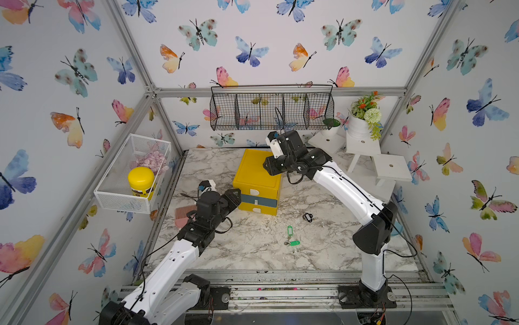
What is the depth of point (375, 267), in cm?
57.4
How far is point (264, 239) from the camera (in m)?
0.902
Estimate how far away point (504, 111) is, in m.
0.572
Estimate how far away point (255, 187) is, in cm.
82.2
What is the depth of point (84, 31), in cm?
63.7
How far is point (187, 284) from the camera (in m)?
0.641
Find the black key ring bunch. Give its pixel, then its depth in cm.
(308, 216), 96.3 cm
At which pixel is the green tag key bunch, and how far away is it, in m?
(288, 243), 0.884 m
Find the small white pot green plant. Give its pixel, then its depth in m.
(331, 125), 1.038 m
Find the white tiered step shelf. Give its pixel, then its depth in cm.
(378, 173), 92.9 cm
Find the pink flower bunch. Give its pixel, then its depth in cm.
(154, 161), 70.1 cm
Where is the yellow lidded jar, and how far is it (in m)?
(141, 179), 0.646 m
